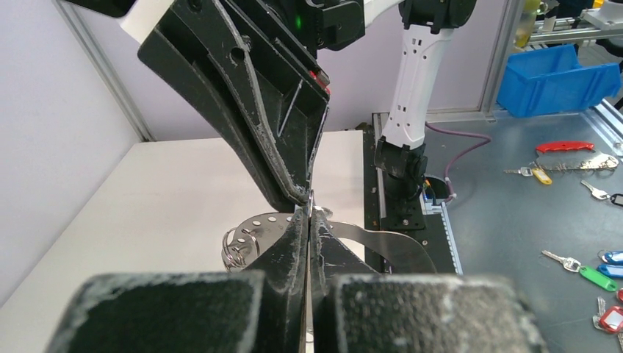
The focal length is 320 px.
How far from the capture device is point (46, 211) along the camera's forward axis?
2.322 feet

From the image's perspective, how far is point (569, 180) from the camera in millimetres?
641

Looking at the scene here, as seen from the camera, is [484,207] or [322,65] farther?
[322,65]

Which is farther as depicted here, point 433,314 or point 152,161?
point 152,161

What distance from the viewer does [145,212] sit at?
749mm

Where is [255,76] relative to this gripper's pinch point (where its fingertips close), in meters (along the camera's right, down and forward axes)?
(-0.028, -0.070, 0.013)

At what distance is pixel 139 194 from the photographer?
31.46 inches

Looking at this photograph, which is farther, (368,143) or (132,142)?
(132,142)

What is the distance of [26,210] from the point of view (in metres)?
0.67

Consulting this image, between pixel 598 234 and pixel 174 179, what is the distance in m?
0.91

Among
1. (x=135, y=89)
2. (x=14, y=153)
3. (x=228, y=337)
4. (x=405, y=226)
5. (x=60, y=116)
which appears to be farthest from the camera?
(x=135, y=89)

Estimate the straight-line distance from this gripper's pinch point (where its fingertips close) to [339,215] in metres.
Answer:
0.52

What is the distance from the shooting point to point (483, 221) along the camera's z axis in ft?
1.96

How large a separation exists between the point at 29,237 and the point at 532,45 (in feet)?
5.05

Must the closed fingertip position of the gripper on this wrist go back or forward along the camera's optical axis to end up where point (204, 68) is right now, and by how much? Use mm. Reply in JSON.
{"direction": "forward", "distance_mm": 19}

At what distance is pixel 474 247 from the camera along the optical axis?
22.10 inches

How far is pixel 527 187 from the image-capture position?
0.64 m

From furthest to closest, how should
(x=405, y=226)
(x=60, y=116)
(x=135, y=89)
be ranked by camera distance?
1. (x=135, y=89)
2. (x=60, y=116)
3. (x=405, y=226)

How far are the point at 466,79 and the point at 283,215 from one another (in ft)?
2.66

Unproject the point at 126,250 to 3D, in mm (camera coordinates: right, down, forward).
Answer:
(-400, 155, 672)

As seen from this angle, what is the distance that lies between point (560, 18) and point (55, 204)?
1.74m

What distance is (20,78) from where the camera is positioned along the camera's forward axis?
2.168 feet

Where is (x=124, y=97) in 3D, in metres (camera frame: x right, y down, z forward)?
(-0.553, -0.236, 0.918)

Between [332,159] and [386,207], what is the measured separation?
20.7 centimetres

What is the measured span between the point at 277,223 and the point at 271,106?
6.4 cm

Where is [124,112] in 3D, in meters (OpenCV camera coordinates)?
(-0.568, -0.195, 0.943)

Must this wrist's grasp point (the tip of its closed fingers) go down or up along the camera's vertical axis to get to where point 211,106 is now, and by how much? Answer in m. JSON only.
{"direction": "up", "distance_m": 0.056}
